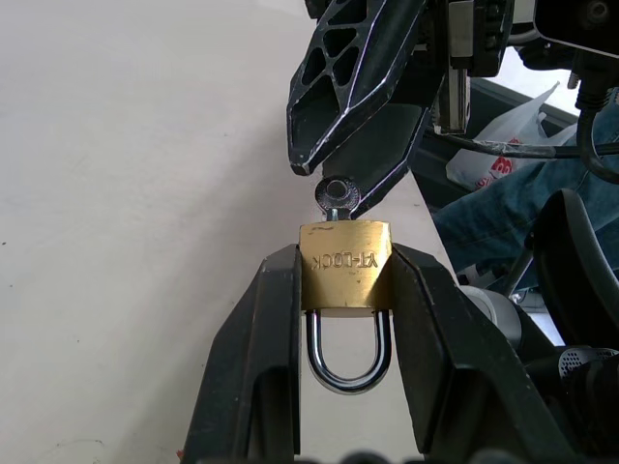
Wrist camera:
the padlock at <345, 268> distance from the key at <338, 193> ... 0.023 meters
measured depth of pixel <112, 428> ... 0.151 meters
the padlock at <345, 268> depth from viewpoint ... 0.088 meters
